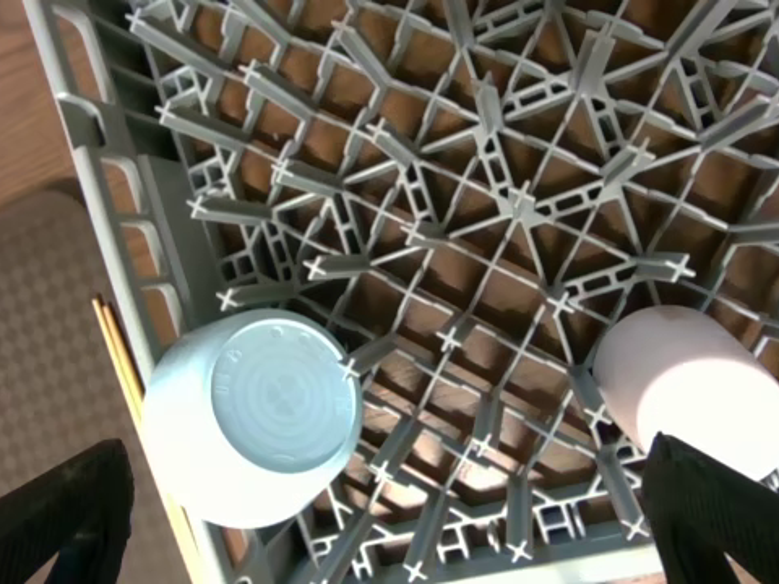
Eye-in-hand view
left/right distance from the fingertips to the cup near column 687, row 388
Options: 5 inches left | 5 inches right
5 inches right
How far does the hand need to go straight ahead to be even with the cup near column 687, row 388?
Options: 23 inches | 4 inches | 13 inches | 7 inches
4 inches
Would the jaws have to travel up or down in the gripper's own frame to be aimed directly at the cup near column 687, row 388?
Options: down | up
down
